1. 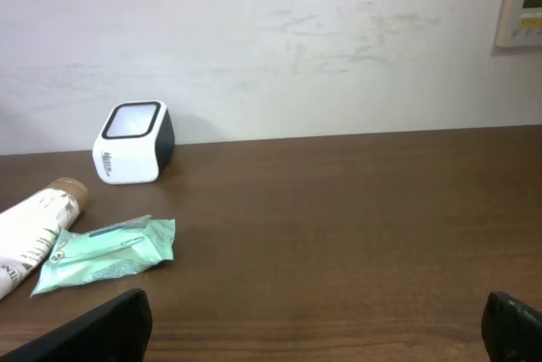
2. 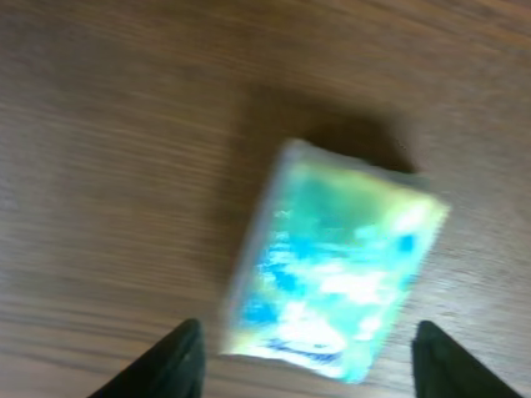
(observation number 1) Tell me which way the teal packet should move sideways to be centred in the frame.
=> Right
